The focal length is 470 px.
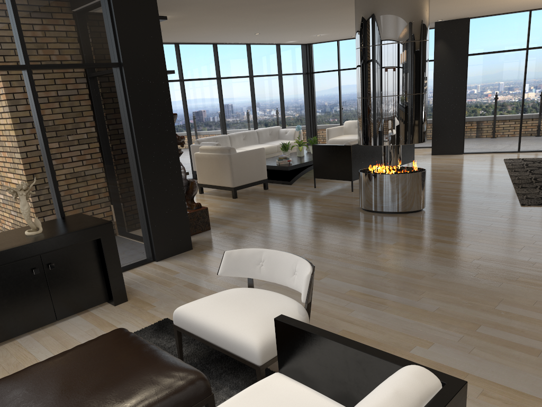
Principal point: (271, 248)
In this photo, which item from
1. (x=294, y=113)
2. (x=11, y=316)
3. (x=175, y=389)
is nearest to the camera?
(x=175, y=389)

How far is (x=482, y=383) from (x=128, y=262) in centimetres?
365

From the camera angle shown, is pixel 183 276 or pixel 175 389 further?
pixel 183 276

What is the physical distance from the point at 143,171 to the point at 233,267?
7.20ft

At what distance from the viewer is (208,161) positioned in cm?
809

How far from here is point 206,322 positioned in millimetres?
2727

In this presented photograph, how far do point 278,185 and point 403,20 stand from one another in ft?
12.7

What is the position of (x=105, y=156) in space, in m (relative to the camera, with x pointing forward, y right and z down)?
(4.61, -1.64, -0.91)

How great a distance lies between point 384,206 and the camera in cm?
617

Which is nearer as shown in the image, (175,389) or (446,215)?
(175,389)

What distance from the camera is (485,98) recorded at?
32.3ft

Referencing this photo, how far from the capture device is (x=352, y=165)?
7.51 meters

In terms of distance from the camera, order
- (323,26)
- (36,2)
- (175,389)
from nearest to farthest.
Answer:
(175,389)
(36,2)
(323,26)

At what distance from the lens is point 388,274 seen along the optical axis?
426 cm

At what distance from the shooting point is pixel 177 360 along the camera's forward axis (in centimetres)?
231

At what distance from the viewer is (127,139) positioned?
4.75 m

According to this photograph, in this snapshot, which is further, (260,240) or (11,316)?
(260,240)

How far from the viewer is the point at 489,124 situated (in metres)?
9.98

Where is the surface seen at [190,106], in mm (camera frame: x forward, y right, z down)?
(9865, -1693, -2985)

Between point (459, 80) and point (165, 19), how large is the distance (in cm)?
647

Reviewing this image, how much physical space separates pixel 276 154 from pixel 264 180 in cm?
243

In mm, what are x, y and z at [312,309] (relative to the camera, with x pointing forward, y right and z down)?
(3706, 330, 487)

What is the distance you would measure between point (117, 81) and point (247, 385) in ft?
10.9
